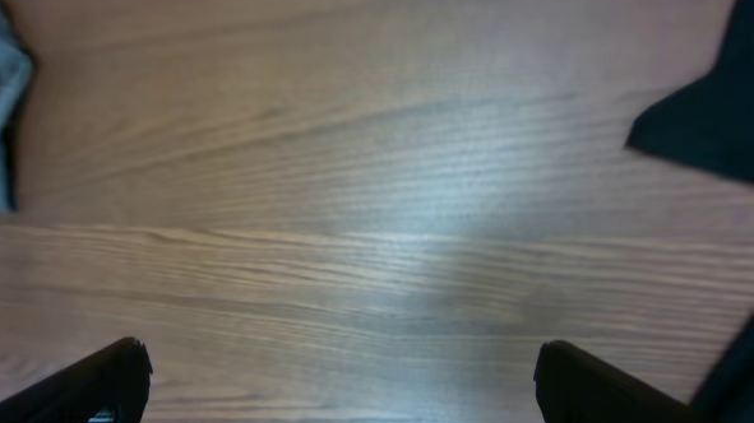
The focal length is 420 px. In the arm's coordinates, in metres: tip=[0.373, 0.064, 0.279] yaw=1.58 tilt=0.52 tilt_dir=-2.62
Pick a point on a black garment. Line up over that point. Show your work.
Black garment: at (693, 130)
Where the gripper would land: (428, 254)
Offset right in the image ≈ 0.192 m
Offset up in the image ≈ 0.099 m
Image right, in the arm's axes = (cos(yaw), sin(yaw)) = (cos(1.58), sin(1.58)) = (-0.009, 1.000)
Image up, in the arm's axes = (-sin(yaw), cos(yaw)) = (-1.000, -0.009)
Move = offset right × image right + offset up × image up = 0.192 × (-0.009, 1.000) + 0.099 × (-1.000, -0.009) = (-0.101, 0.191) m
New position = tip + move = (0.373, 0.064) + (-0.101, 0.191) = (0.272, 0.255) m
Length of the move = √((-0.101)² + 0.191²) = 0.216 m
Lined up before moving (within 0.02 m)? 0.216 ≥ 0.02, so no
